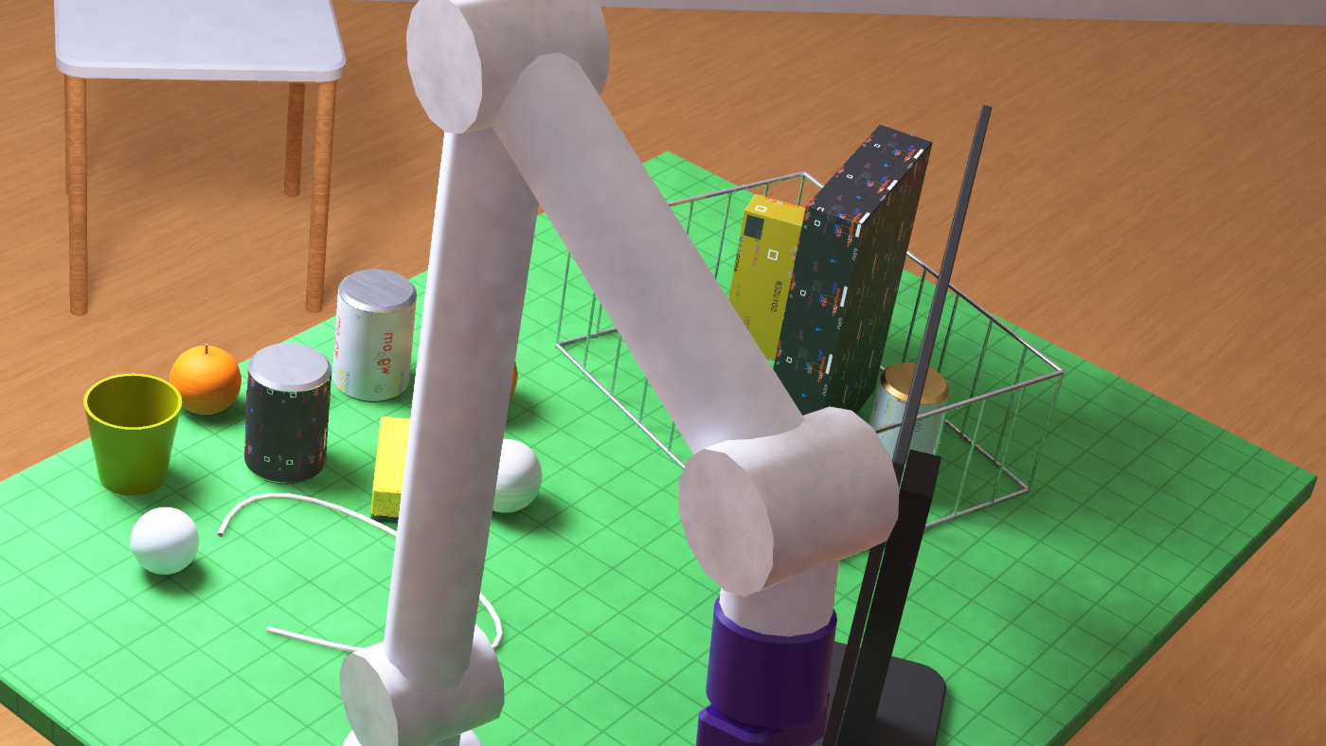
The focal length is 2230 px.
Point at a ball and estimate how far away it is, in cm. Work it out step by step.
Pixel: (165, 541)
Edges: (131, 541), (198, 541)
Apparent span = 198 - 131 = 67 px
Real span ≈ 5.5 cm
Distance = focal length * real span / apparent span = 2230 * 5.5 / 67 = 183.1 cm
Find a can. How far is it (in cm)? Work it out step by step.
Pixel: (287, 413)
Edges: (284, 483), (290, 343)
Apparent span = sqrt((290 - 284)^2 + (483 - 343)^2) = 140 px
Real span ≈ 12.7 cm
Distance = focal length * real span / apparent span = 2230 * 12.7 / 140 = 202.3 cm
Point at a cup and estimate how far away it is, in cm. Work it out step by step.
Pixel: (133, 431)
Edges: (132, 374), (132, 495)
Apparent span = 495 - 374 = 121 px
Real span ≈ 10.9 cm
Distance = focal length * real span / apparent span = 2230 * 10.9 / 121 = 200.9 cm
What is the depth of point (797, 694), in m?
1.28
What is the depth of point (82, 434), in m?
3.35
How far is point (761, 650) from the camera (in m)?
1.26
